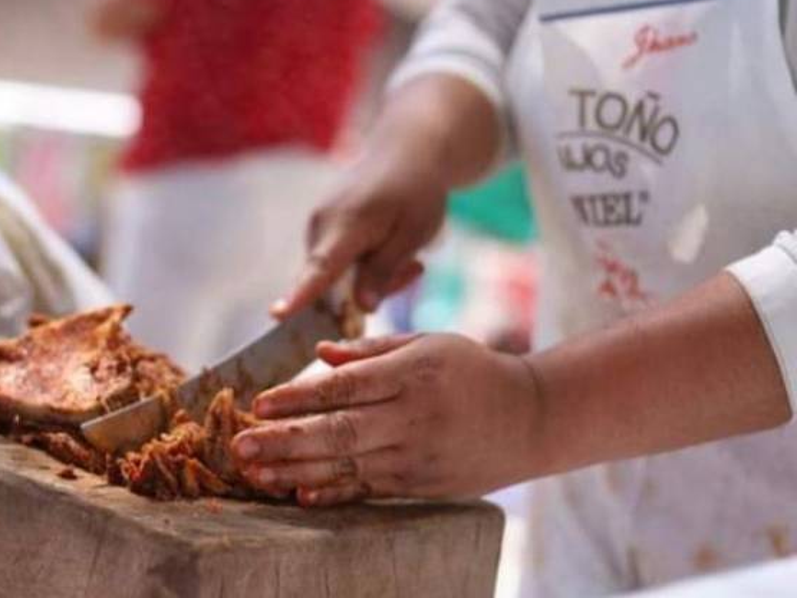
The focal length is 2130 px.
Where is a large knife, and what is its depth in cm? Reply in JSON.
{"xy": [226, 374], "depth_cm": 126.0}
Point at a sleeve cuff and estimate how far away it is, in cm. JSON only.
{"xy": [470, 76], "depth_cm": 156.1}
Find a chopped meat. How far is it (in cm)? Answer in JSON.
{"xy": [94, 387], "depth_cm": 123.1}
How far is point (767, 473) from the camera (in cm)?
138.3
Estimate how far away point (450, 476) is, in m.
1.140
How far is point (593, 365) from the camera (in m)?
1.158
